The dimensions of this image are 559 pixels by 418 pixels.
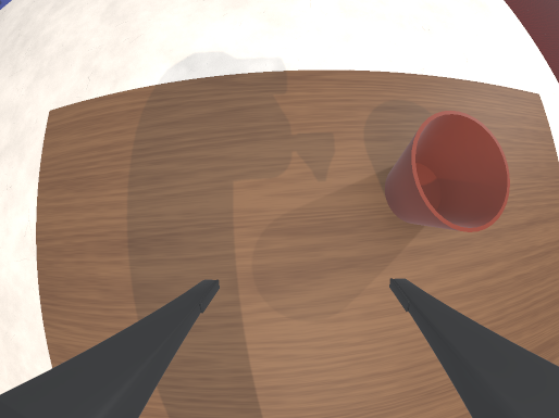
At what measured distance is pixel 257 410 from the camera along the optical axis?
0.232m

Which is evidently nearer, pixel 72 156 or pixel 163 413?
pixel 163 413

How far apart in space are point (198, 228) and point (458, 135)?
23.7 cm

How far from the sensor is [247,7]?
0.957ft

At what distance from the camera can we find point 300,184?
26.1 centimetres

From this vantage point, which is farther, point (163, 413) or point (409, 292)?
point (163, 413)

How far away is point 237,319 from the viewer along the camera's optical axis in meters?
0.244

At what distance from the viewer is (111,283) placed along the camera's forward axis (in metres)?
0.247

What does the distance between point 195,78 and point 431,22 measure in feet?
1.009

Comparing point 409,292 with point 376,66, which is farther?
point 376,66

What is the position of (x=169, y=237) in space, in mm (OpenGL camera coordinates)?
(-101, -26, -254)

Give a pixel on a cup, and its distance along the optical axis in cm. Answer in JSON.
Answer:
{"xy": [450, 175], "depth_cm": 23.8}

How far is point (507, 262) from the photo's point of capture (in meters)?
0.250

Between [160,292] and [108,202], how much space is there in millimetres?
103

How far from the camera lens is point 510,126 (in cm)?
27.2

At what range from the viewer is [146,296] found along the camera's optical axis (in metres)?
0.246

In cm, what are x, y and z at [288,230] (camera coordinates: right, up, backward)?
(0.8, -1.9, -25.5)

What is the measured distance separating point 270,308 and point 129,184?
6.99 inches
